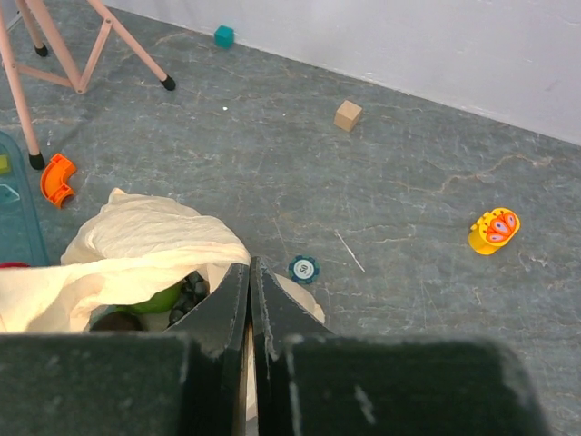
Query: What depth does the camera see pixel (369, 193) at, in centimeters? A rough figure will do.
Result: Depth: 59 cm.
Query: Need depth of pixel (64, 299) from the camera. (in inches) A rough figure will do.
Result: 7 in from the camera.
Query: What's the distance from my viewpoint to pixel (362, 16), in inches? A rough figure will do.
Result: About 24 in from the camera.
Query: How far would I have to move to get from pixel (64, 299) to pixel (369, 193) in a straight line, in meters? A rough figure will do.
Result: Approximately 0.47 m.
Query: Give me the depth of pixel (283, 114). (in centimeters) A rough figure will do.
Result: Close to 64 cm.
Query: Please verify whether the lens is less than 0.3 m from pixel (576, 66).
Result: no
